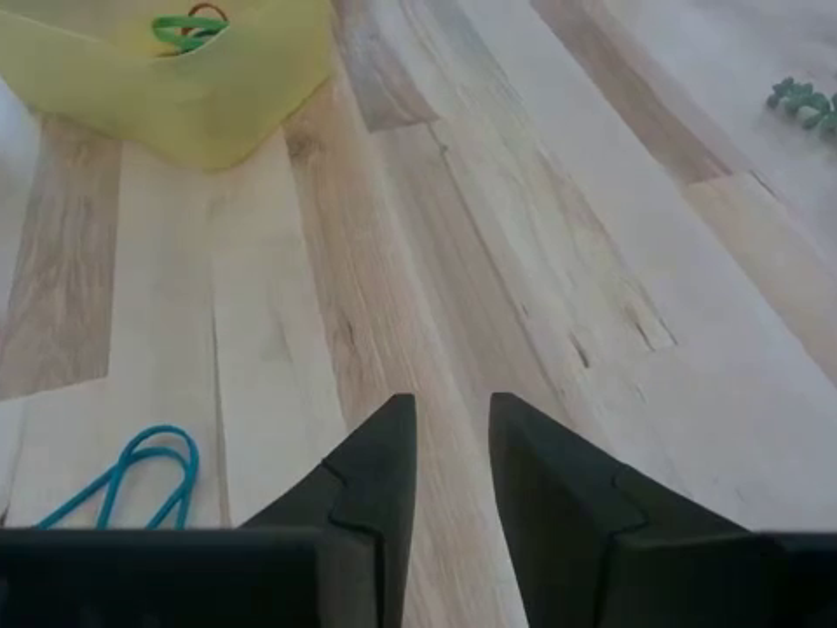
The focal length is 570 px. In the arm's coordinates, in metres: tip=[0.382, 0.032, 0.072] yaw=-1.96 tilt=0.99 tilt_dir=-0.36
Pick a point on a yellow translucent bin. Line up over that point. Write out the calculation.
Yellow translucent bin: at (197, 103)
Going straight down, the gripper lands at: (446, 539)
Offset right in the image: about -0.112 m
Offset up in the image: about 0.193 m
Image right, in the arm's axes = (cos(yaw), sin(yaw)) = (cos(-1.96), sin(-1.96)) = (-0.379, -0.925)
Image up, in the arm's axes = (-sin(yaw), cos(yaw)) = (0.925, -0.379)
Move = offset right * image right + offset up * image up = -0.112 * (-0.379, -0.925) + 0.193 * (0.925, -0.379) = (0.221, 0.030) m
Target = tip + move = (0.382, 0.032) + (0.221, 0.030) = (0.603, 0.062) m
Distance to move = sqrt(0.221^2 + 0.030^2) = 0.223 m
Already lined up (within 0.02 m)? 0.223 >= 0.02, so no
